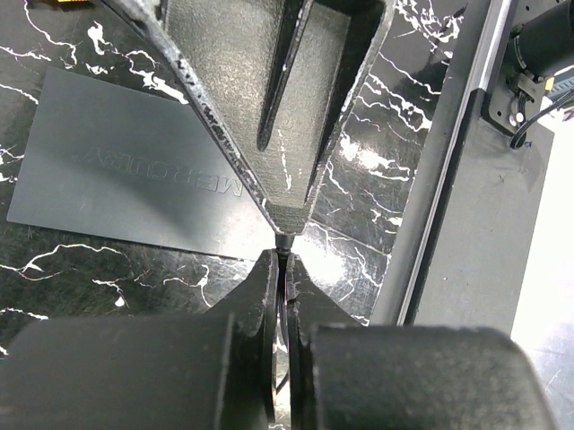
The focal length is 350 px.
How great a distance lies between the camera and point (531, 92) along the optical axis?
0.38m

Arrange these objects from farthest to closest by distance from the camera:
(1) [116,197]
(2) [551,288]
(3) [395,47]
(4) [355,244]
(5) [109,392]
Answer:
(2) [551,288] > (3) [395,47] > (4) [355,244] > (1) [116,197] > (5) [109,392]

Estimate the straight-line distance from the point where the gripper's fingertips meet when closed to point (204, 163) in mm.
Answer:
124

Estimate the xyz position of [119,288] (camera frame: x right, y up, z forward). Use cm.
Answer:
(-11.7, -4.9, 24.1)

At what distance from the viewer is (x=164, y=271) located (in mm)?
252

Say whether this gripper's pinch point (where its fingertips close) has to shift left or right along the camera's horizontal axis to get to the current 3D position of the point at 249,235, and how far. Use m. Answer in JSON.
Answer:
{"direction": "left", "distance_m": 0.026}

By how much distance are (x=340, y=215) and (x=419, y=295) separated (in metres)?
0.11

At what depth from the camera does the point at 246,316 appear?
0.08 meters

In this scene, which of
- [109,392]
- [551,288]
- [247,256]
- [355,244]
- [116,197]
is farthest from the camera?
[551,288]

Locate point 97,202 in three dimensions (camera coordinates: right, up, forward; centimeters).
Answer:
(-12.0, 1.0, 21.8)

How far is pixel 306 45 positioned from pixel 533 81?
40.1cm

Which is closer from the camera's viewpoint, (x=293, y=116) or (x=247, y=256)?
(x=293, y=116)

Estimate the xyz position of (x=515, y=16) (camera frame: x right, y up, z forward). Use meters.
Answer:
(0.253, 0.225, 0.386)

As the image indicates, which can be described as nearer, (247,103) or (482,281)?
(247,103)

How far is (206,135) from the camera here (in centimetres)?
24.5

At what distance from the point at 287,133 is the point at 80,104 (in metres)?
0.18

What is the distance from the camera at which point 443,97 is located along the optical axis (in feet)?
1.18

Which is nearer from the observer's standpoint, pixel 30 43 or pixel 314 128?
pixel 314 128

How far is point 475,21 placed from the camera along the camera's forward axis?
0.38m

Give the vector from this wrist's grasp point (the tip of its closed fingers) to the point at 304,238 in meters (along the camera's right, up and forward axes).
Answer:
(0.015, 0.002, 0.142)

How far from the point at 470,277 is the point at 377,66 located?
225mm

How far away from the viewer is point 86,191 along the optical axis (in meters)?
0.22

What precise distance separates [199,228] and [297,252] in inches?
3.42

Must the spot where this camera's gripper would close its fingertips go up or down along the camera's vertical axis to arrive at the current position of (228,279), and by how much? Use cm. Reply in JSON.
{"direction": "down", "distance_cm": 2.8}

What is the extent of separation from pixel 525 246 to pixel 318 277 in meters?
0.24

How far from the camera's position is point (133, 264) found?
24.6cm

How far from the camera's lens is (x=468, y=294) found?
0.34 meters
